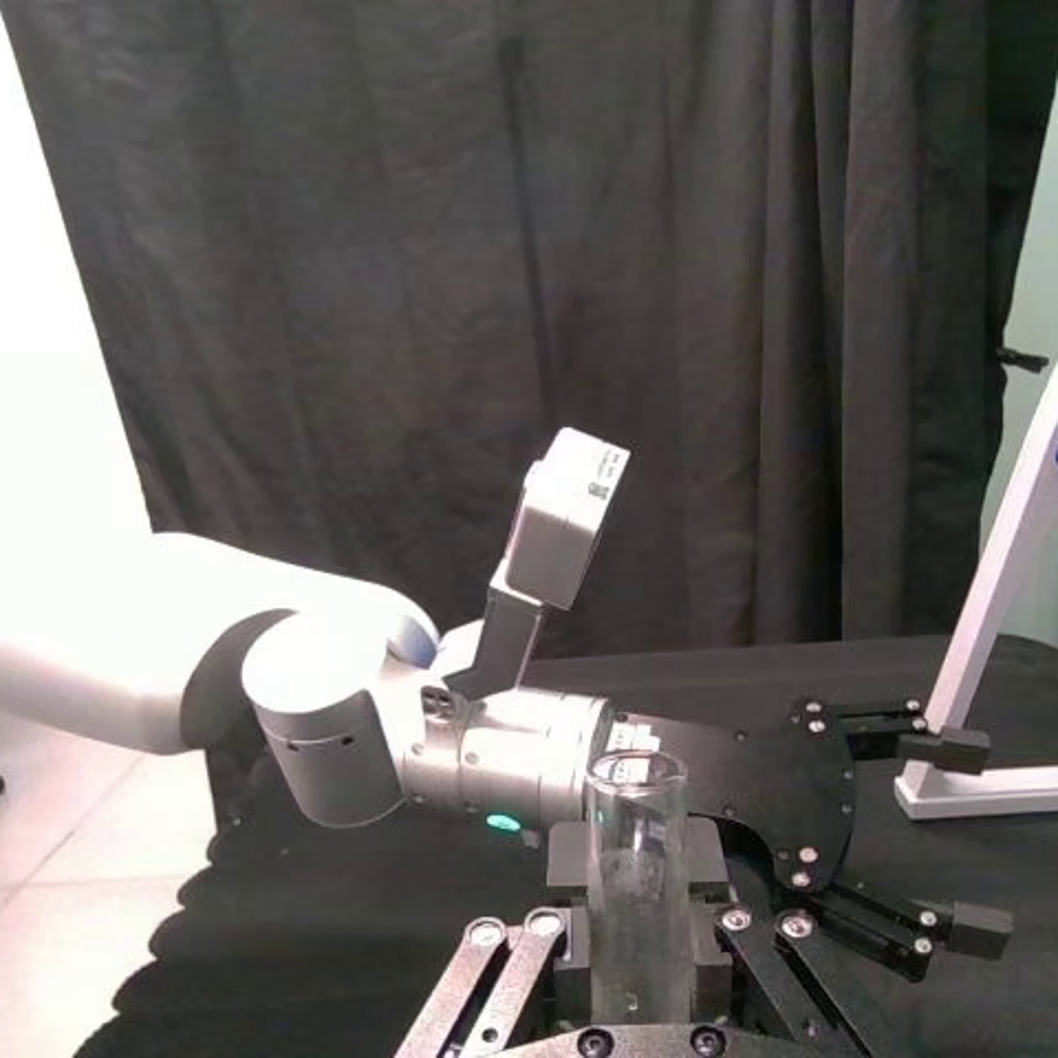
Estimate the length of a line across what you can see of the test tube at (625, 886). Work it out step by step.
Actual span ~ 1.6 cm
Endpoints: (589, 888), (686, 885)
Span in pixels = sqrt((686 - 589)**2 + (888 - 885)**2) = 97 px
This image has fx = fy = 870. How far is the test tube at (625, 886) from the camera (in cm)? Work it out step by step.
Depth = focal length * actual span / span in pixels = 870 * 1.6 / 97 = 14.4 cm
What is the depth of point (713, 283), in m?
1.029
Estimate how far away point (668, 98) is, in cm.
101.8
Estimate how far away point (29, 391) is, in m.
1.579
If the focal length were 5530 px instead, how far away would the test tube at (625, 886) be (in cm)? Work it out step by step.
Depth = focal length * actual span / span in pixels = 5530 * 1.6 / 97 = 91.2 cm
